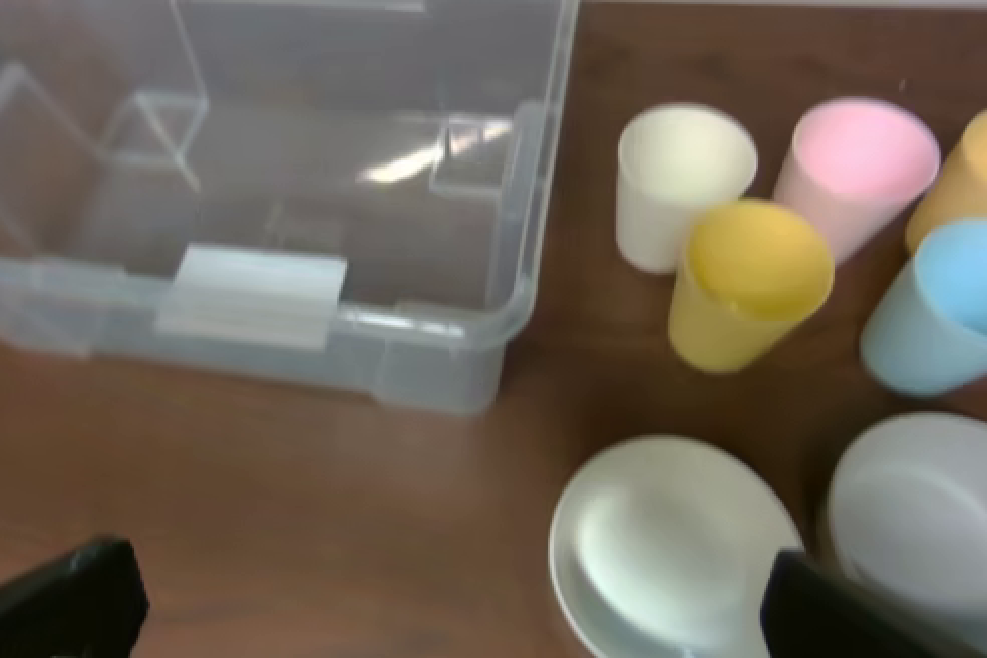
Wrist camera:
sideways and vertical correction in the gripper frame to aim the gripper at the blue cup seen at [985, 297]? 0.297 m right, 0.046 m down
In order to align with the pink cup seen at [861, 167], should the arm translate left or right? right
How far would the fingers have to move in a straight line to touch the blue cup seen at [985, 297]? 0.402 m
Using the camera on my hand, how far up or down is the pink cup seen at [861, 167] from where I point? 0.013 m up
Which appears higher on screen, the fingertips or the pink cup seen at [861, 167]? the pink cup seen at [861, 167]
